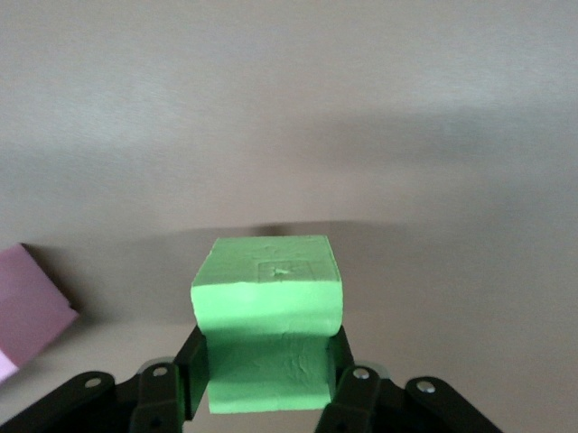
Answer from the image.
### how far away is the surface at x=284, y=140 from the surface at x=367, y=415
17 cm.

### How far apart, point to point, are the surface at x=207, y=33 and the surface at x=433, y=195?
17 cm.

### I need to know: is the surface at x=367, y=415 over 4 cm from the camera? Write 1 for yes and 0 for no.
1

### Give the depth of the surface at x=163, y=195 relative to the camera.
23 cm.

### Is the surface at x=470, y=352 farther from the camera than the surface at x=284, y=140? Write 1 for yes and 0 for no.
1

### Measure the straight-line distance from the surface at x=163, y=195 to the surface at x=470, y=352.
25 cm.

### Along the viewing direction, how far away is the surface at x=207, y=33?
20 cm.

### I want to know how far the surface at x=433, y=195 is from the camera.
23 cm.

